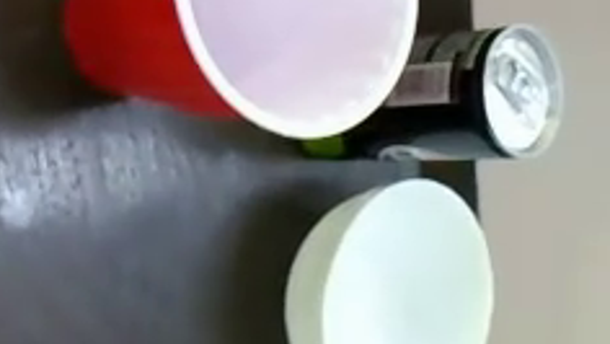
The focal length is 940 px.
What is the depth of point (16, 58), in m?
0.336
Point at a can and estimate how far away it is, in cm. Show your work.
Location: (482, 91)
Edges: (436, 37), (436, 159)
Apparent span = 159 - 37 = 122 px
Actual span ≈ 4.9 cm
Depth = focal length · actual span / apparent span = 940 · 4.9 / 122 = 37.8 cm
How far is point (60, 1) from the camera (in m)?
0.349
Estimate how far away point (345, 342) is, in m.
0.394
